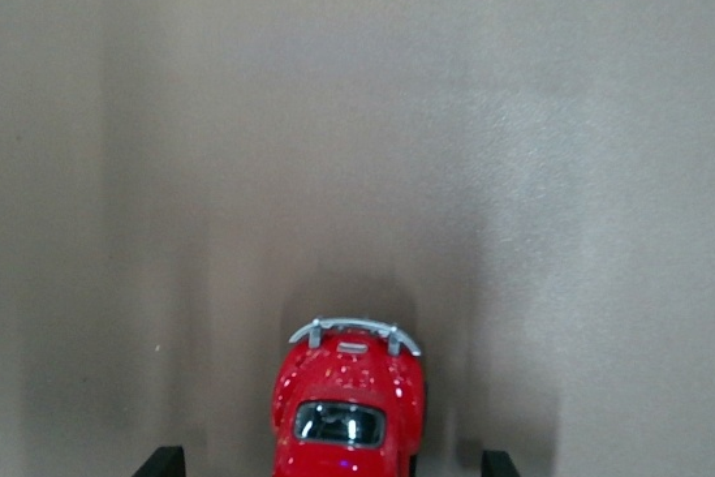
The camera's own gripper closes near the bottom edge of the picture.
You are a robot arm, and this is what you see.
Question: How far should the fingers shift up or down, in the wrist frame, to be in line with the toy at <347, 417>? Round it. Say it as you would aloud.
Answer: Up: three centimetres

